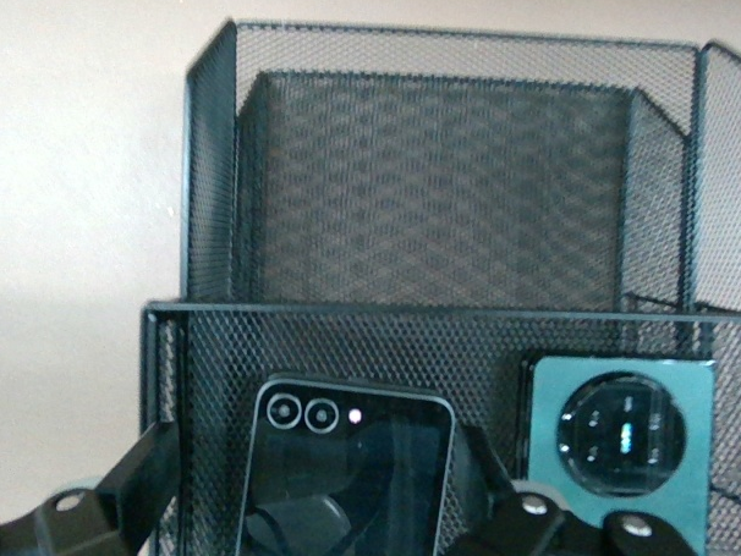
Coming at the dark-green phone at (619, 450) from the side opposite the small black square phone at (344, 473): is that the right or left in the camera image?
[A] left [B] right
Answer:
[B] right
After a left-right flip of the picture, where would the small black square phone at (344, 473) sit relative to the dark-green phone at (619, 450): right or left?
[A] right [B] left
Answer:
[A] right
